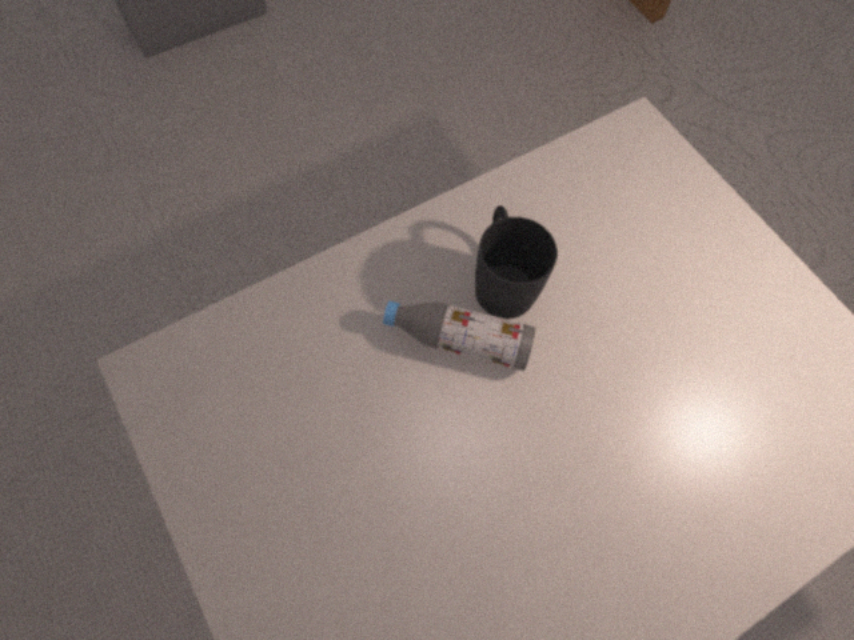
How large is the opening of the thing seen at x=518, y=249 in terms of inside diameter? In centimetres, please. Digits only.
9
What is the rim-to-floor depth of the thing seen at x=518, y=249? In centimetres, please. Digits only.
10
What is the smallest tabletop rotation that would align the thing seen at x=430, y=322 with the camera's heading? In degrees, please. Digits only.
79
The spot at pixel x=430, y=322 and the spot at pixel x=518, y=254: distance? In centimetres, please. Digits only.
16
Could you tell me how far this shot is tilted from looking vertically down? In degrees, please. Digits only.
25
